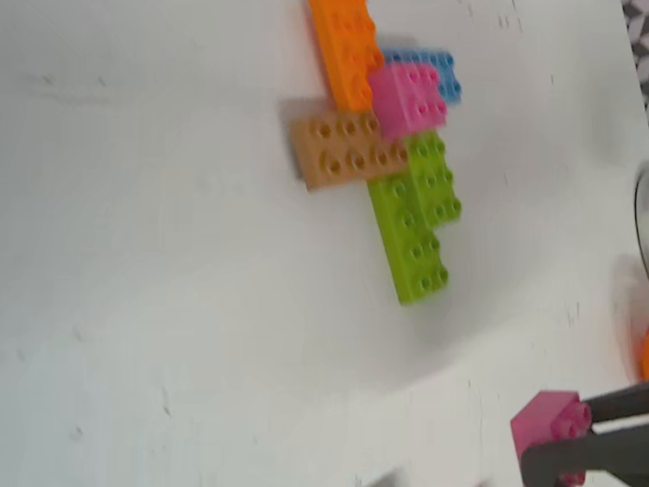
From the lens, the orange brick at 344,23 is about 295 millimeters away.
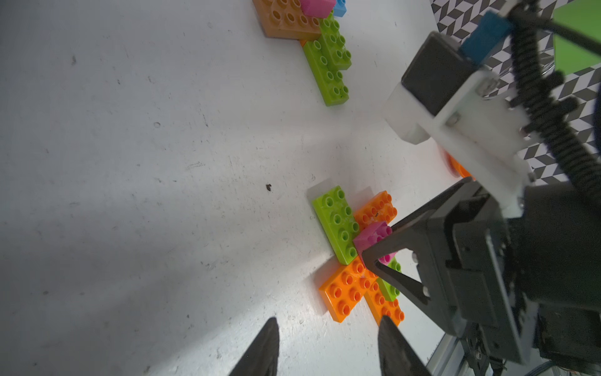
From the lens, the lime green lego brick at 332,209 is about 200 millimeters away.
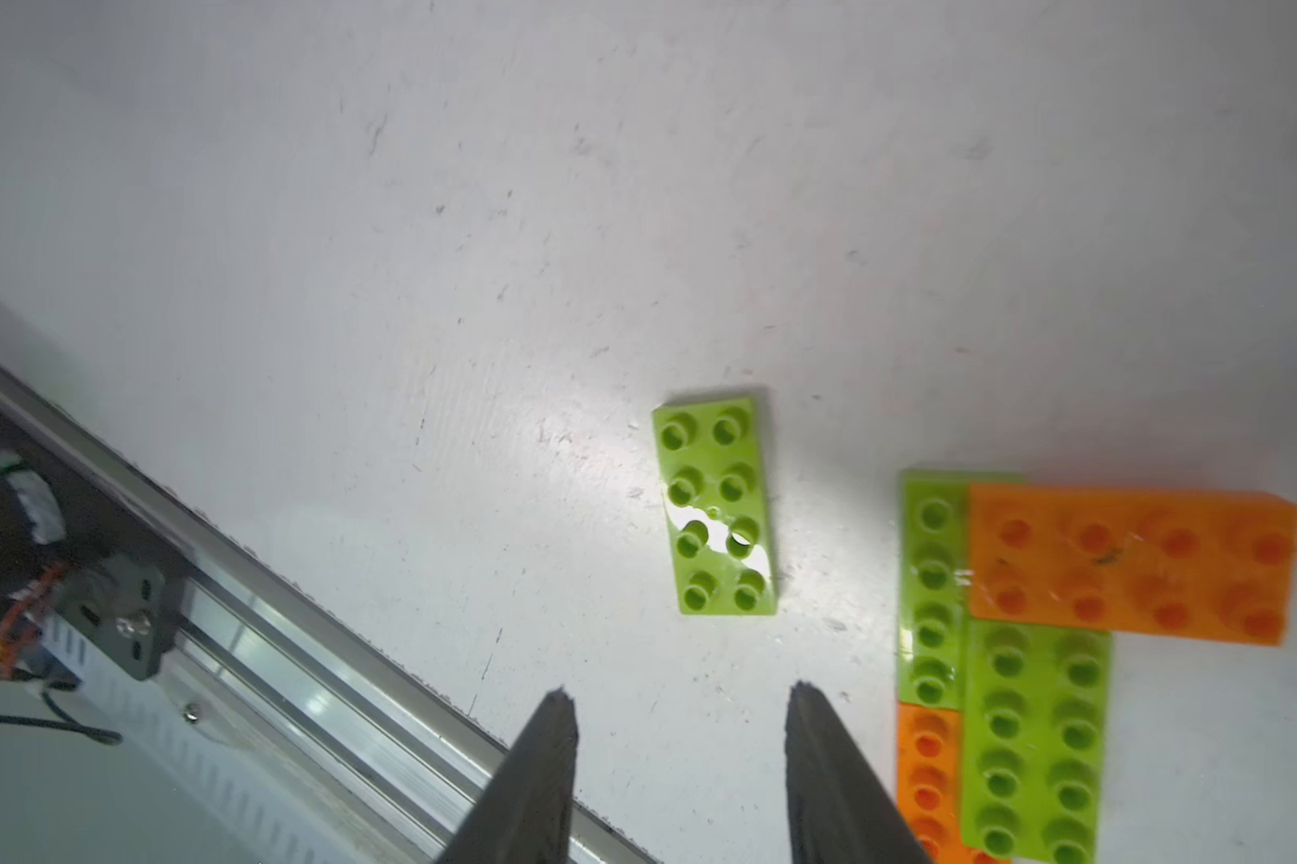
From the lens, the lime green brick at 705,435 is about 162 millimeters away.
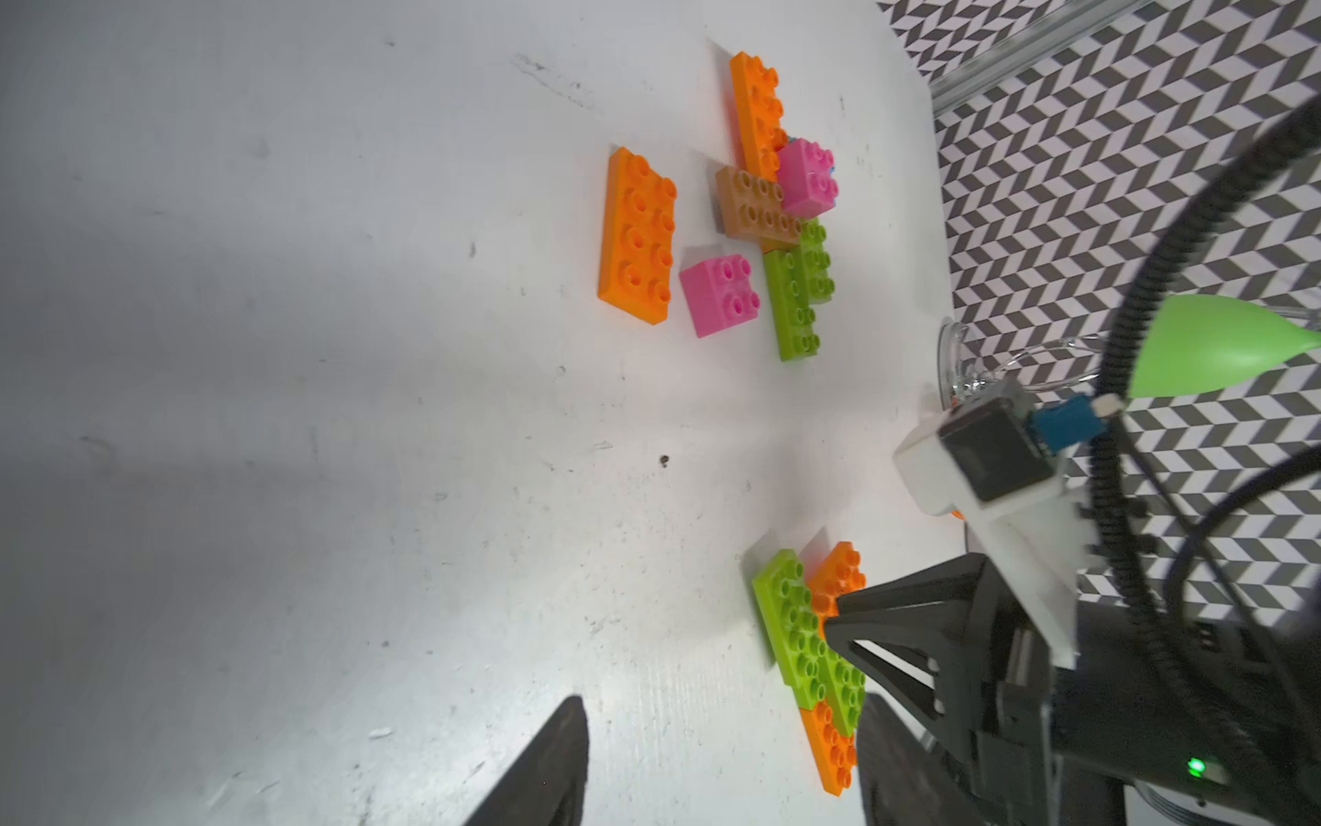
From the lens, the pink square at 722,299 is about 229 millimeters away.
